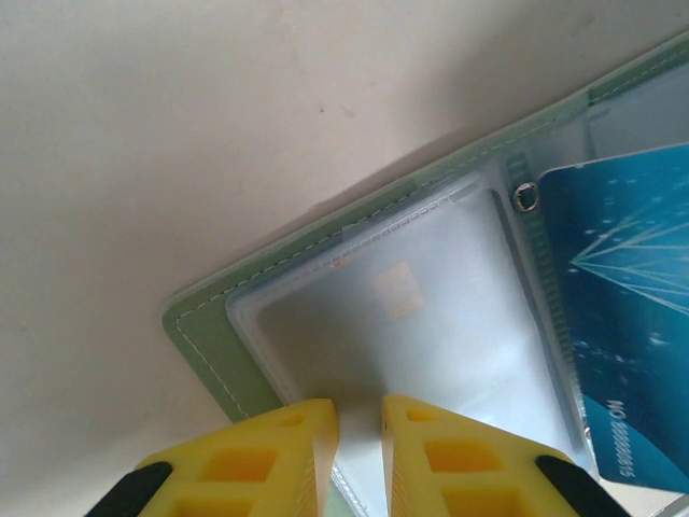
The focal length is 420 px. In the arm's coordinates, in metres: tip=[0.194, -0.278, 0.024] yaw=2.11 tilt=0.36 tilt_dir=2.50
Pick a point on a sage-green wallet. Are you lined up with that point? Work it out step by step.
Sage-green wallet: pixel (205, 334)
Spot straight below the gripper: (345, 403)
Gap right in the picture ≈ -0.028 m
Gap up in the picture ≈ 0.021 m
Picture right, in the arm's axes = (cos(yaw), sin(yaw)) = (cos(2.11), sin(2.11)) = (-0.513, 0.858)
Picture up, in the arm's axes = (-sin(yaw), cos(yaw)) = (-0.858, -0.513)
Move = gap right × picture right + gap up × picture up = -0.028 × (-0.513, 0.858) + 0.021 × (-0.858, -0.513) = (-0.004, -0.035) m
New position = tip + move = (0.194, -0.278) + (-0.004, -0.035) = (0.190, -0.313) m
Length of the move = √((-0.004)² + (-0.035)²) = 0.035 m
Lined up (within 0.02 m)? 0.035 ≥ 0.02, so no
